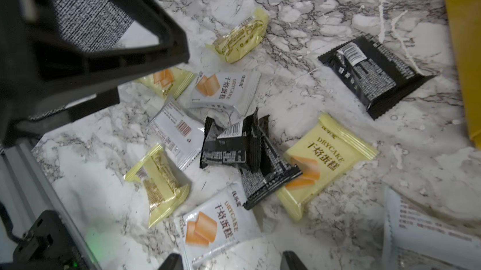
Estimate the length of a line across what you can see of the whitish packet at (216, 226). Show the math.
True size ≈ 7.2 cm
Endpoints: (180, 248), (246, 209)
Size in pixels = √((246 - 180)² + (248 - 209)²) = 77 px
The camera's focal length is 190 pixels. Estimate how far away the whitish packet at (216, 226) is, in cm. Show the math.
Depth = focal length · true size / size in pixels = 190 · 7.2 / 77 = 17.8 cm
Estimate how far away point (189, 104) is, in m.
0.258
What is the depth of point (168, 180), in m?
0.205
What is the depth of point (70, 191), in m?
0.277
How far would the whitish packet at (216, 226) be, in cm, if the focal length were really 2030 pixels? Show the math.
Depth = focal length · true size / size in pixels = 2030 · 7.2 / 77 = 189.8 cm
